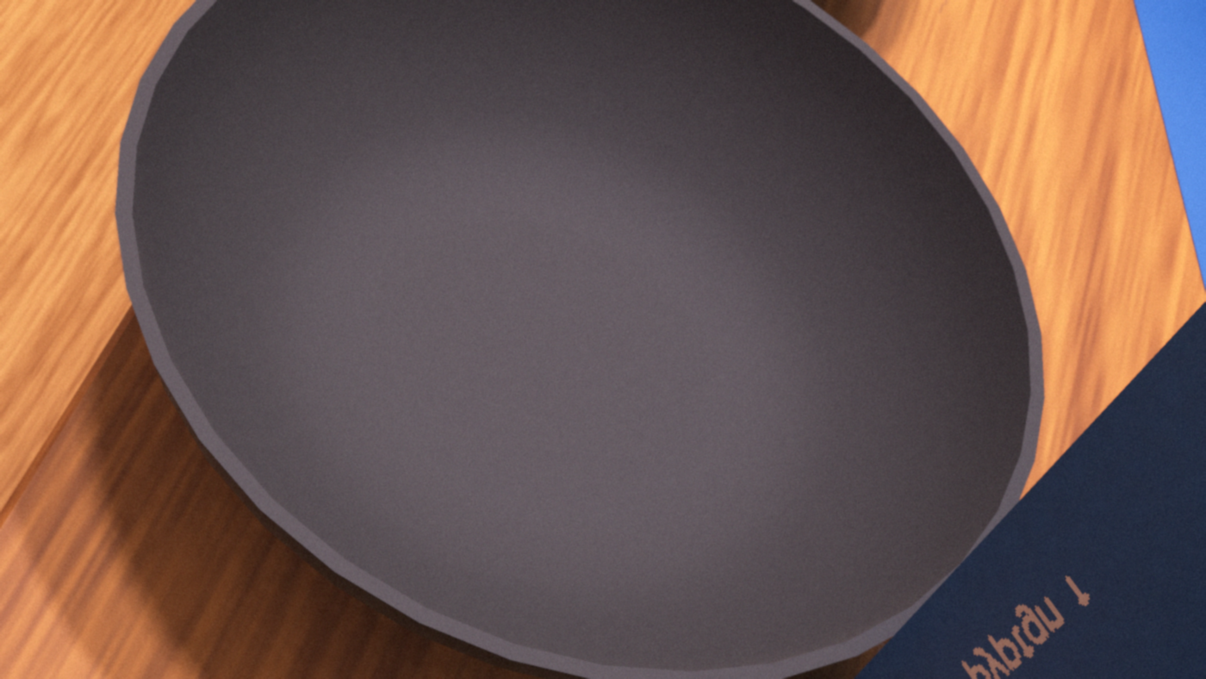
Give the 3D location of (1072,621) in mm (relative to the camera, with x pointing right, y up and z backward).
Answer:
(70, -42, -306)

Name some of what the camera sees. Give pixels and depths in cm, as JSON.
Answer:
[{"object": "bowl", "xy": [583, 320], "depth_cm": 43.1}]

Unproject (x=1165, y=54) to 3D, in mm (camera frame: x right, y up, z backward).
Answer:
(150, 76, -549)

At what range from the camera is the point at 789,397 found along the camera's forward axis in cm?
43.3

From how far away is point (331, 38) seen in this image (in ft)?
1.39

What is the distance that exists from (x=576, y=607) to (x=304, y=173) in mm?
107

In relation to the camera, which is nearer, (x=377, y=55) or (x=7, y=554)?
(x=7, y=554)

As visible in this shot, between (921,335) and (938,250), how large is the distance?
0.062 feet

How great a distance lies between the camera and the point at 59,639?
0.36 metres

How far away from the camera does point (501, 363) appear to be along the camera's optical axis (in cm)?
41.8

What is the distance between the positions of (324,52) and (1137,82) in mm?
228

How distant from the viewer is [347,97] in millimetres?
429

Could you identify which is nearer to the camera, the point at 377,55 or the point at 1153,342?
the point at 377,55

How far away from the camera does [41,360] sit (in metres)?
1.14

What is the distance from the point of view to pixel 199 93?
1.298 feet

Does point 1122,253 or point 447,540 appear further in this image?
point 1122,253

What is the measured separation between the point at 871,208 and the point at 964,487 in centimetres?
7.4

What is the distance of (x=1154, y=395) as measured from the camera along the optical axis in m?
0.28
